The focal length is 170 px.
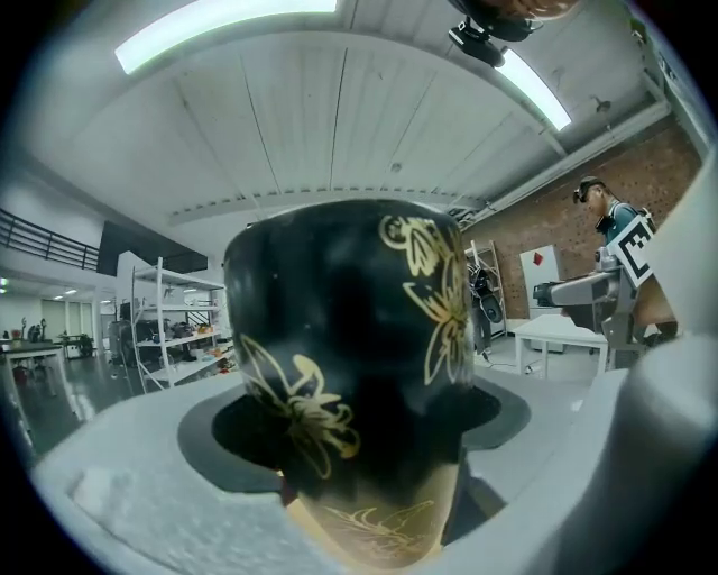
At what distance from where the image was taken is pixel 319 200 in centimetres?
213.1
